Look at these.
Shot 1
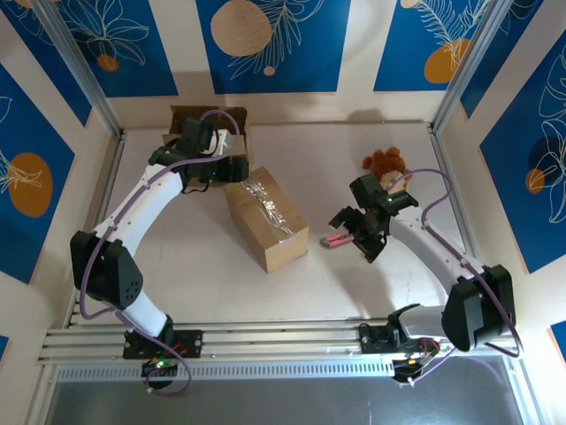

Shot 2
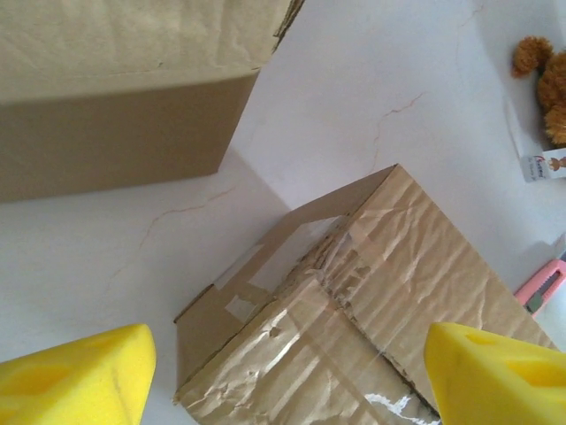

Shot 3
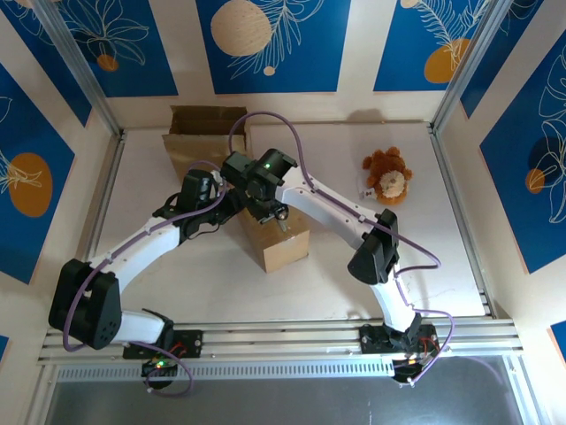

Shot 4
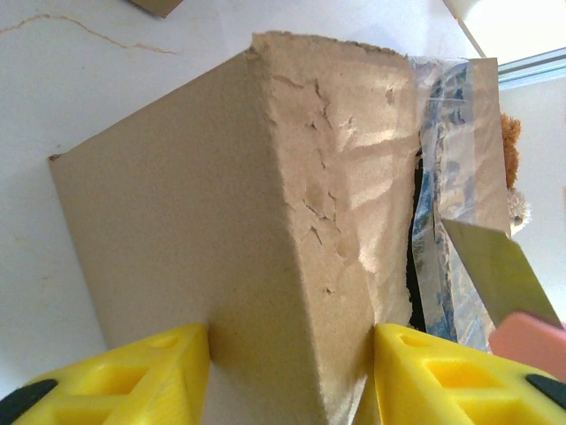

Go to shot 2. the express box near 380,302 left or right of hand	Right.
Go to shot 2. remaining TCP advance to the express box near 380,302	5 cm.
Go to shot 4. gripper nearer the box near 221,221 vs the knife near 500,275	The box.
